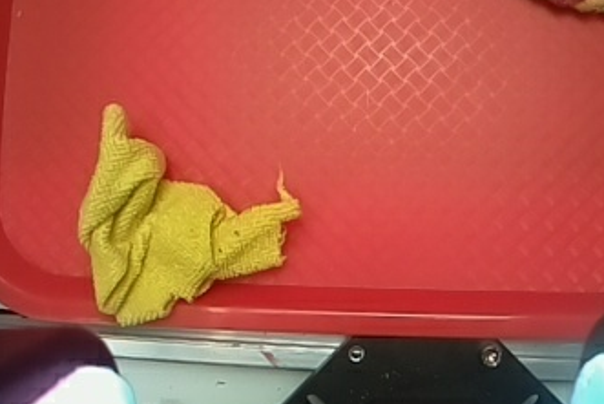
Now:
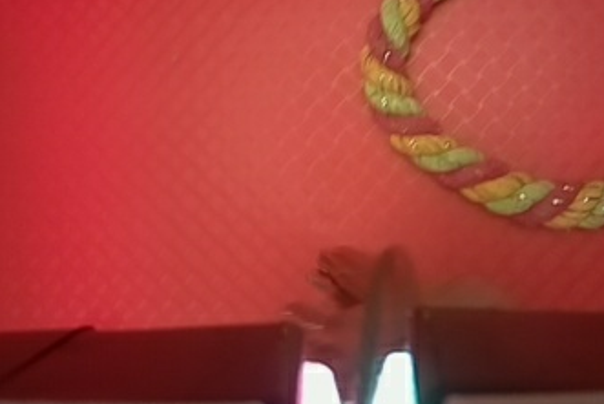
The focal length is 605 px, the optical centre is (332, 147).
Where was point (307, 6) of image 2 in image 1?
out of view
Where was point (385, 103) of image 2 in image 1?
out of view
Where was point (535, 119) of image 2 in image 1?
out of view
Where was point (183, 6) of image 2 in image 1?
out of view
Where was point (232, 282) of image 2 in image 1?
[305, 52]
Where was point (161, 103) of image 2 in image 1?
out of view
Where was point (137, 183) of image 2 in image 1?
out of view
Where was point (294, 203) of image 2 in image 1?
out of view
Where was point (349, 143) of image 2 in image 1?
out of view
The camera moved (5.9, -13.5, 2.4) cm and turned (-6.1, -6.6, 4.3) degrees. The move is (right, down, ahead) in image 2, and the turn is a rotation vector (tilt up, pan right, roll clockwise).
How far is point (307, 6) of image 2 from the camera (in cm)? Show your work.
In image 1: out of view, so can't triangulate
Depth ≈ 25.5 cm
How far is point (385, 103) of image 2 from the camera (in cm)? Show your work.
In image 1: out of view, so can't triangulate
Depth ≈ 23.3 cm
